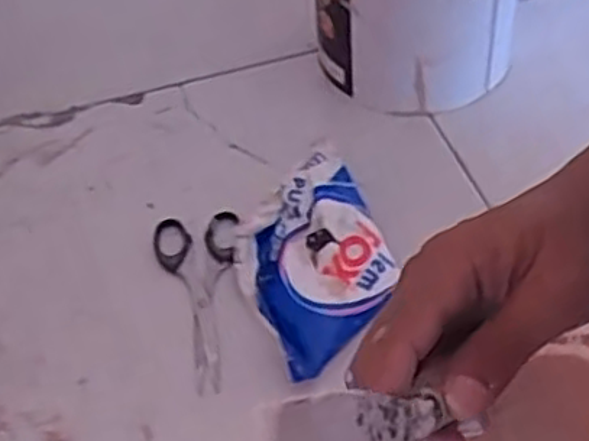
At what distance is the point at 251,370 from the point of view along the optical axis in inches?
22.77

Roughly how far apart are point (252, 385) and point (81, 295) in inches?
6.02

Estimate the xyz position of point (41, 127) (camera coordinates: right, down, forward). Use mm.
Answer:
(-219, -80, 765)

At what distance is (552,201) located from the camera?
0.36 m

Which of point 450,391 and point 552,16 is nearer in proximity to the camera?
point 450,391

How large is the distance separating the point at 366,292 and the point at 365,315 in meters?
0.02

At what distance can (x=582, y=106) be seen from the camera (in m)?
0.79

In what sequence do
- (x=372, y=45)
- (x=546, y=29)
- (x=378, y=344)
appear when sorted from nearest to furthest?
1. (x=378, y=344)
2. (x=372, y=45)
3. (x=546, y=29)

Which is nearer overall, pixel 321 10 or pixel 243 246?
pixel 243 246

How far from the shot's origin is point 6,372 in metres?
0.59

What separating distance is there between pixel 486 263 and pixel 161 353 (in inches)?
12.76

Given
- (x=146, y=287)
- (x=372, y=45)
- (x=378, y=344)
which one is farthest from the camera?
(x=372, y=45)

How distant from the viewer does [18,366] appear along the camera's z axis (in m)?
0.59

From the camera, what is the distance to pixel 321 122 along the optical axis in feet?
2.46

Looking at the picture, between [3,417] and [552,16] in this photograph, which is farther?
[552,16]

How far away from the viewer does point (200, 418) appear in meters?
0.55

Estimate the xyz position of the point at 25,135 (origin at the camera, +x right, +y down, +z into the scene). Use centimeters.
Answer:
(-23.1, -7.3, 75.9)

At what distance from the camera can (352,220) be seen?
24.04 inches

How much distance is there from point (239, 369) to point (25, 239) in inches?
8.24

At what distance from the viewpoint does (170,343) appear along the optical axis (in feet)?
1.97

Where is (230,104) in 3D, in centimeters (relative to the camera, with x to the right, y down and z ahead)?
(-5.6, -10.1, 77.2)

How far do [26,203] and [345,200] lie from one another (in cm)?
25.7

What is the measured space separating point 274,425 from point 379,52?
0.51 metres
